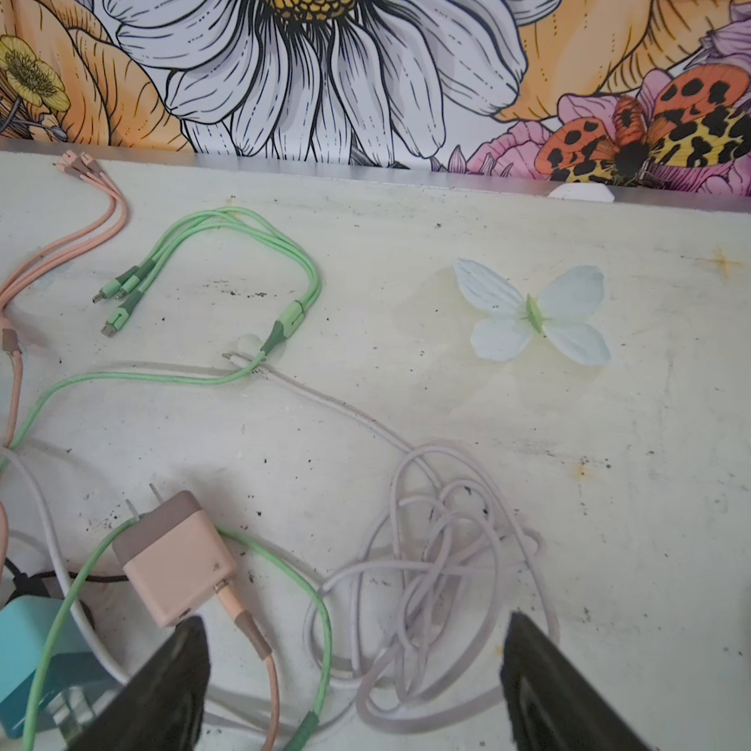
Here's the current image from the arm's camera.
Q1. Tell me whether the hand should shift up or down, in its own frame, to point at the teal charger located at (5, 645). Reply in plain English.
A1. In the gripper's frame, pointing straight at the teal charger located at (5, 645) requires the gripper to move down.

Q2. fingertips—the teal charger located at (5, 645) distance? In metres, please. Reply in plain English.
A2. The gap from the gripper tips to the teal charger located at (5, 645) is around 0.172 m.

